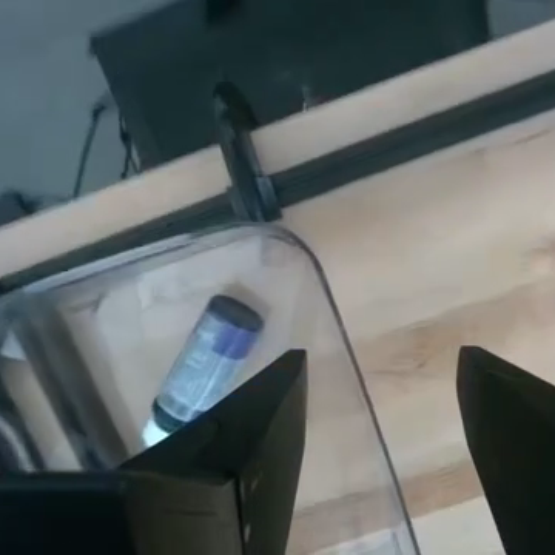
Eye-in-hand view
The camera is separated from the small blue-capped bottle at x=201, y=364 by 28.0 cm.
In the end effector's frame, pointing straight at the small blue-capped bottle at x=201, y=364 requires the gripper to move down.
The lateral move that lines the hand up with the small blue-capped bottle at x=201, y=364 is 9.0 cm to the left.
